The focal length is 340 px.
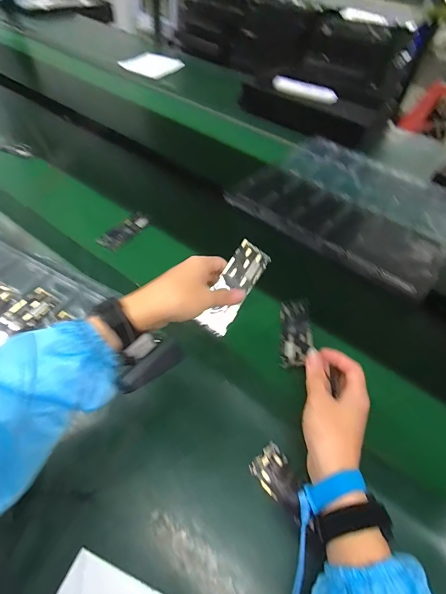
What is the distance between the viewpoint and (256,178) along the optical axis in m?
0.77

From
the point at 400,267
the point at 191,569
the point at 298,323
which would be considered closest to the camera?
the point at 191,569

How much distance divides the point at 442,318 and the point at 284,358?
0.37 metres

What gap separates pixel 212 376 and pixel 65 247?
35.8cm

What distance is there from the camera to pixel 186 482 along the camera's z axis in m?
0.40

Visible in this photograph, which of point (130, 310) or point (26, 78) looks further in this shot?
point (26, 78)

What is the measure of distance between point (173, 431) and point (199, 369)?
0.09 meters

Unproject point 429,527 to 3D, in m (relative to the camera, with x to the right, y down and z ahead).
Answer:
(0.227, 0.253, 0.373)

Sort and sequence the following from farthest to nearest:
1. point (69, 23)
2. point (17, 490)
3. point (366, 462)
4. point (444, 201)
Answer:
point (69, 23)
point (444, 201)
point (366, 462)
point (17, 490)

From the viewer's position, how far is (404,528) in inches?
14.89

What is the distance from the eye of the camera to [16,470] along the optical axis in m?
0.29

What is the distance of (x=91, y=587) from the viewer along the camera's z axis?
0.33 metres

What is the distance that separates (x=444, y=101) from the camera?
225.6 centimetres

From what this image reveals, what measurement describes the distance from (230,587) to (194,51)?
1.90 metres

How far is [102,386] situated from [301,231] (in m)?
0.49

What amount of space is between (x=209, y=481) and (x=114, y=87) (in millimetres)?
1402

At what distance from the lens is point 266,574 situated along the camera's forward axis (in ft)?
1.10

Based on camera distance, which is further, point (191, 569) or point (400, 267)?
point (400, 267)

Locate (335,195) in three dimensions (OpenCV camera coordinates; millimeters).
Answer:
(258, -232, 776)

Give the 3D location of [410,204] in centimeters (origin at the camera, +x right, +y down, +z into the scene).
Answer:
(42.0, -20.8, 75.9)

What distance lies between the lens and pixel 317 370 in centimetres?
40.3

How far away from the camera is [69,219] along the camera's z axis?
34.51 inches

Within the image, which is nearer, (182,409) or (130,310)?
(130,310)
